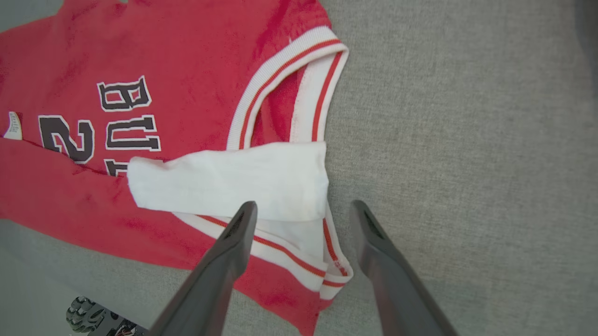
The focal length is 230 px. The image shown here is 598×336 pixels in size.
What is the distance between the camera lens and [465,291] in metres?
0.129

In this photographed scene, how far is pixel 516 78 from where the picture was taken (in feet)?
0.404

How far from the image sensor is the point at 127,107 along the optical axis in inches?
7.28

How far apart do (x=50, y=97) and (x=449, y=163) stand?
34.6cm

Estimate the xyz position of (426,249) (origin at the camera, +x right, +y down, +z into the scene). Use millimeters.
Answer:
(74, 37, 133)

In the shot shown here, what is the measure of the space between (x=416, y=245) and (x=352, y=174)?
5.6 centimetres

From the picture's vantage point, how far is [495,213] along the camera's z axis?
125 millimetres

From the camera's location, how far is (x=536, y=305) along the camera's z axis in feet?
0.396

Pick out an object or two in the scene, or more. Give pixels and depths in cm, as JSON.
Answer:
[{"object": "folded white sleeve", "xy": [228, 182], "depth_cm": 14.7}]

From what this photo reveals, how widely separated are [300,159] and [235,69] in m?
0.081

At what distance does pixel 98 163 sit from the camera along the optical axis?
0.195 metres

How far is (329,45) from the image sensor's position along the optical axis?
137 mm

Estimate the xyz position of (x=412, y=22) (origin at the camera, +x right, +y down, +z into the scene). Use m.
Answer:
(0.069, -0.100, 0.137)

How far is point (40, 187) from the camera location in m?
0.209

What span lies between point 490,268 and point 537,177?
5.6 centimetres

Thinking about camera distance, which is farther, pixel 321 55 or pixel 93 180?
pixel 93 180

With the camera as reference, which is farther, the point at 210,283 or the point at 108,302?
the point at 108,302

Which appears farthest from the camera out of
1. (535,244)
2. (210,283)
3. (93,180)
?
(93,180)
